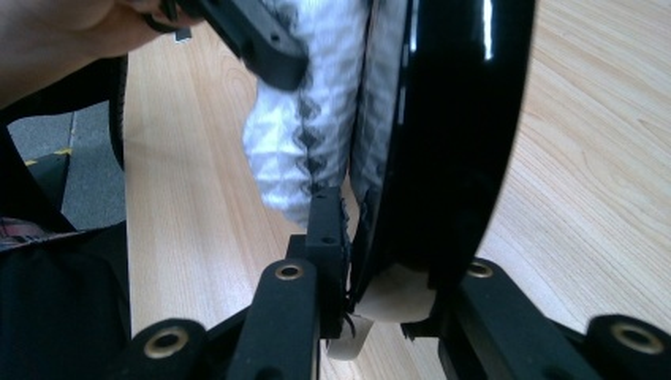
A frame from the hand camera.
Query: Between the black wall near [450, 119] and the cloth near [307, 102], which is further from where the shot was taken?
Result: The cloth.
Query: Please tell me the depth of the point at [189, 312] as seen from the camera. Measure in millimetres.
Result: Approx. 229mm.
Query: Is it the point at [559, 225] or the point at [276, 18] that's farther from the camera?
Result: The point at [559, 225].
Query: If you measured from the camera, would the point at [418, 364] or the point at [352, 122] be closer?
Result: The point at [352, 122].
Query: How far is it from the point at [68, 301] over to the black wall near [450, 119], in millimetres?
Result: Approx. 357mm.
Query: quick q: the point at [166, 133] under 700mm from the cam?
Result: Yep.
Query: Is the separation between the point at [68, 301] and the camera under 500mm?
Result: Yep.
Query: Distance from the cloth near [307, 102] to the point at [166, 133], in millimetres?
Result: Approx. 281mm.
